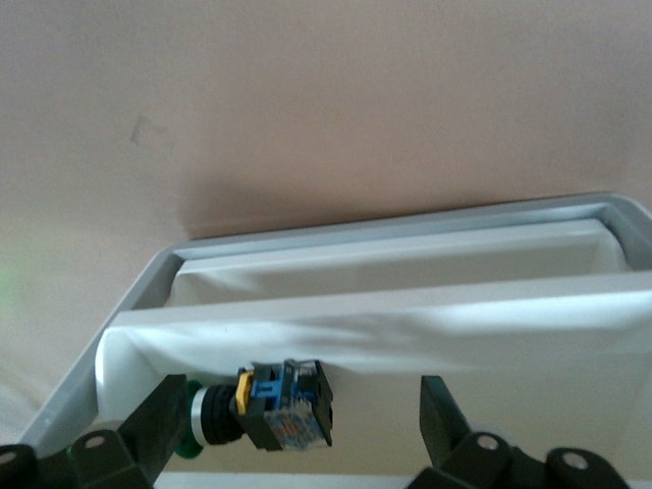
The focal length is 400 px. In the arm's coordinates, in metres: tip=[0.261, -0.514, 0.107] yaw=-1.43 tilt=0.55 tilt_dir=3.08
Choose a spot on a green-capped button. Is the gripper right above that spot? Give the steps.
Green-capped button: pixel (270, 406)
Spot straight below the gripper: (314, 346)
Gap right in the picture ≈ -0.018 m
Gap up in the picture ≈ -0.023 m
Picture right, in the arm's axes = (cos(yaw), sin(yaw)) = (cos(-1.43), sin(-1.43)) = (0.140, -0.990)
Picture up, in the arm's axes = (-sin(yaw), cos(yaw)) = (0.990, 0.140)
Move = gap right · picture right + gap up · picture up = -0.018 · (0.140, -0.990) + (-0.023) · (0.990, 0.140) = (-0.025, 0.015) m
New position = tip + move = (0.261, -0.514) + (-0.025, 0.015) = (0.236, -0.499) m
Length of the move = √((-0.025)² + 0.015²) = 0.029 m
Lined up (within 0.02 m)? 0.029 ≥ 0.02, so no
